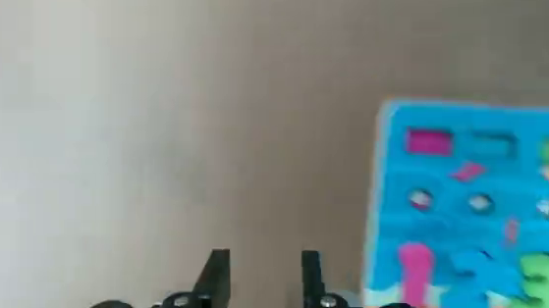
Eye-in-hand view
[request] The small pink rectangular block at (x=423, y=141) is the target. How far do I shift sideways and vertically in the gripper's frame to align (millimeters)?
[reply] Go 80 millimeters right and 47 millimeters up.
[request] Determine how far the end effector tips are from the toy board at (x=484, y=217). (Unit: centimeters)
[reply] 13 centimeters, roughly.
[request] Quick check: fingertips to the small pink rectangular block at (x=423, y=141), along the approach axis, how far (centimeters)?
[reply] 5 centimeters from the fingertips.
